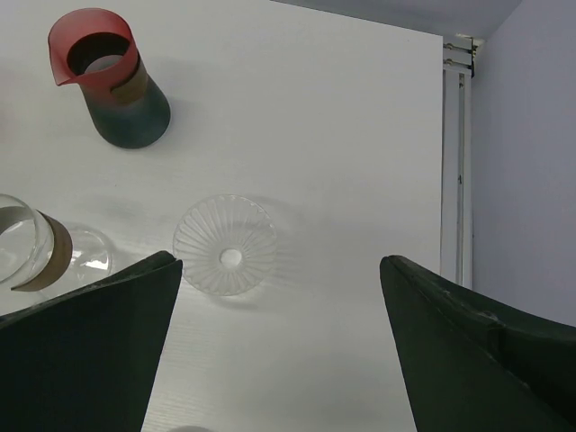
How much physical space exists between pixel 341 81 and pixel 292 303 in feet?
0.995

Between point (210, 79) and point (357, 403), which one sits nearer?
point (357, 403)

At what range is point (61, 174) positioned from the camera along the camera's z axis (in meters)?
0.407

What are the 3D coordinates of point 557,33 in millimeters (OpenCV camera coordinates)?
(305, -202, 393)

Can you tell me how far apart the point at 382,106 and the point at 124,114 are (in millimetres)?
322

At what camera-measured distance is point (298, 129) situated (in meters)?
0.455

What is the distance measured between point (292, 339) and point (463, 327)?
321mm

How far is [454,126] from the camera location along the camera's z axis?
19.68 inches

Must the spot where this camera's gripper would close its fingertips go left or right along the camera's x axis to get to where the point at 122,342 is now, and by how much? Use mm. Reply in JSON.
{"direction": "left", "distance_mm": 43}

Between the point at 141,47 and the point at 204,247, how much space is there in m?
0.287

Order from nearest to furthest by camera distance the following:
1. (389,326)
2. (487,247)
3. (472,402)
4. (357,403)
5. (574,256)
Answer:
1. (472,402)
2. (574,256)
3. (357,403)
4. (389,326)
5. (487,247)

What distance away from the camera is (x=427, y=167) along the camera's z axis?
46.0 cm

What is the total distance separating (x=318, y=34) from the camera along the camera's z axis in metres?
0.501

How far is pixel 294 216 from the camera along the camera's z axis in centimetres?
42.2

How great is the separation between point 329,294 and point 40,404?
352mm

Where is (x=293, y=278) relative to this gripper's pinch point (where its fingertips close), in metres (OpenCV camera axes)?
(0.012, 0.055, 0.252)

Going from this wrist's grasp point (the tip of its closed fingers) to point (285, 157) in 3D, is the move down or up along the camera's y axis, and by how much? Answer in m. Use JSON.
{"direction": "up", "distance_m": 0.088}

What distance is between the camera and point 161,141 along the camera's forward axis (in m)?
0.431

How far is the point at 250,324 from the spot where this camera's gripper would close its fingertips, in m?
0.257

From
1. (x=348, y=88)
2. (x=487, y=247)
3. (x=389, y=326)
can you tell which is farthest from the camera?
(x=348, y=88)

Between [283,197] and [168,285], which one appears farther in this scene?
[283,197]

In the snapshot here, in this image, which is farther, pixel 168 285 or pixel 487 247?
pixel 487 247

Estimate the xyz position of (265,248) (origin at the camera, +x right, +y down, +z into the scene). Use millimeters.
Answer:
(-23, 41, 404)

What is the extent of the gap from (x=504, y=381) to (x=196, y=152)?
1.340 ft

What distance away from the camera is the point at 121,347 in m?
0.096

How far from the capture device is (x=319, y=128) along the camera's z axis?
459 millimetres

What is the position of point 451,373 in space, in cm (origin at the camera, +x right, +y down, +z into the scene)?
(4.2, 4.0, 8.8)
